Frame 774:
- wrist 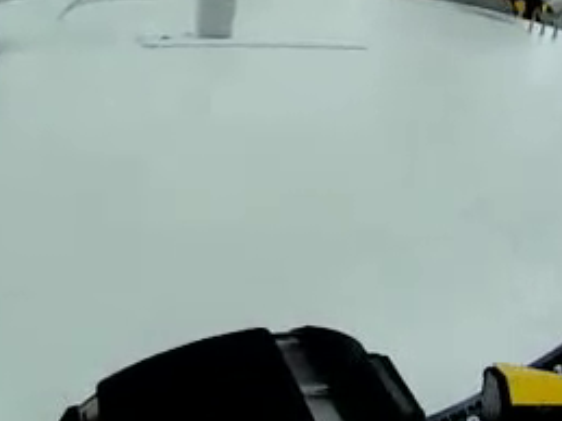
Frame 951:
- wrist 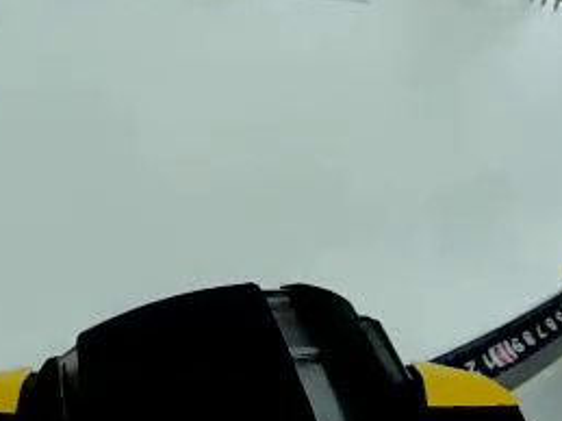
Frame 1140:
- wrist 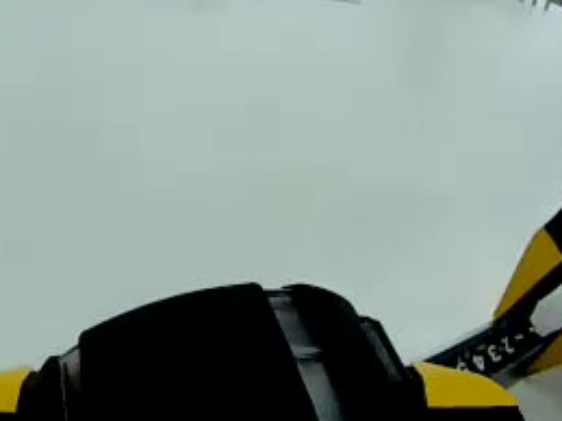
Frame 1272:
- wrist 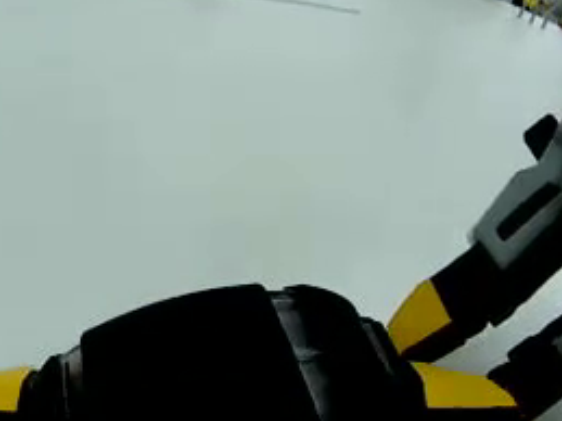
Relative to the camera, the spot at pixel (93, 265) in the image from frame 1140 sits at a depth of 0.182 m.
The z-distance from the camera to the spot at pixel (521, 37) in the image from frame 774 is 1.051 m.
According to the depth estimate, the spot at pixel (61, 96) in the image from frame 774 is 0.347 m from the camera.
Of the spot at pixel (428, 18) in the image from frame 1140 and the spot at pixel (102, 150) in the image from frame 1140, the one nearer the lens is the spot at pixel (102, 150) in the image from frame 1140.
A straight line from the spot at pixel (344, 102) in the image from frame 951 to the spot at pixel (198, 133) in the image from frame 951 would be 0.124 m long.
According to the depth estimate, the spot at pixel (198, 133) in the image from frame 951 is 0.266 m from the camera.
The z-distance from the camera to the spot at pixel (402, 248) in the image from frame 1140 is 0.238 m.
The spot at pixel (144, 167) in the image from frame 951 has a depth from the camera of 0.233 m.
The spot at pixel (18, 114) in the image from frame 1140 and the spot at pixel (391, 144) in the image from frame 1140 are 0.247 m apart.
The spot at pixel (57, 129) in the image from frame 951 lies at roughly 0.238 m from the camera.
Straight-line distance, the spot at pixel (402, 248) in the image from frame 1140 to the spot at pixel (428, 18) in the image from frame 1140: 0.509 m.
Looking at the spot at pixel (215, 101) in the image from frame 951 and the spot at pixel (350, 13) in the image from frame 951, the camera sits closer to the spot at pixel (215, 101) in the image from frame 951.
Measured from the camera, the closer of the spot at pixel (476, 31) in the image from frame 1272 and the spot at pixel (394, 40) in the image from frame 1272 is the spot at pixel (394, 40) in the image from frame 1272.
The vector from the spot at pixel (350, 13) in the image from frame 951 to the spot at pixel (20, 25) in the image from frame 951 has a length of 0.369 m.
